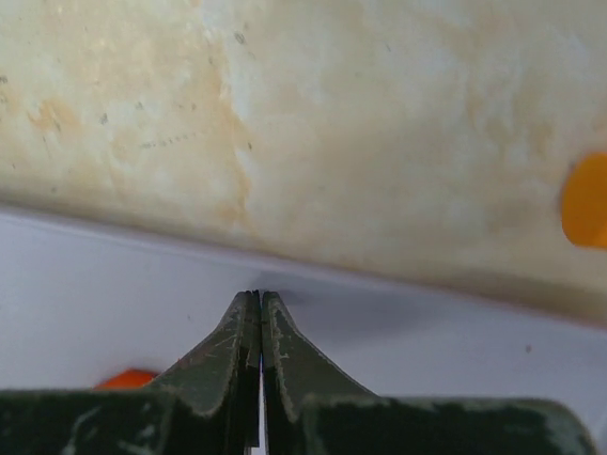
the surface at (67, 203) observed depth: 0.144 m
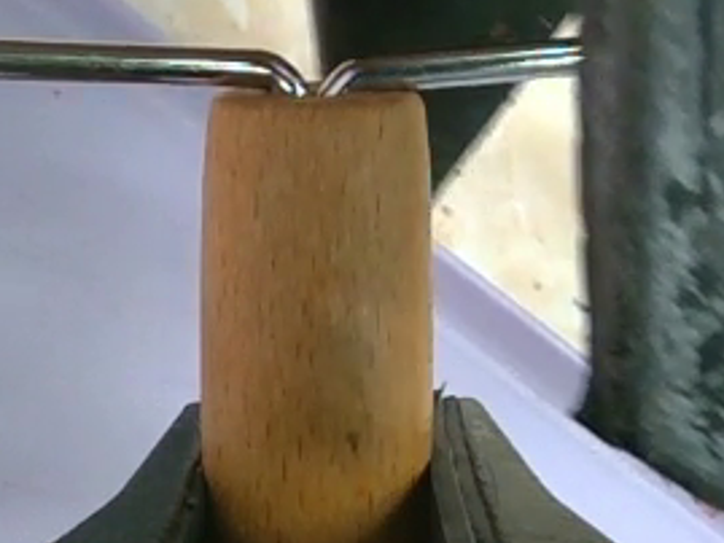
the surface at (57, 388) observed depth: 0.211 m
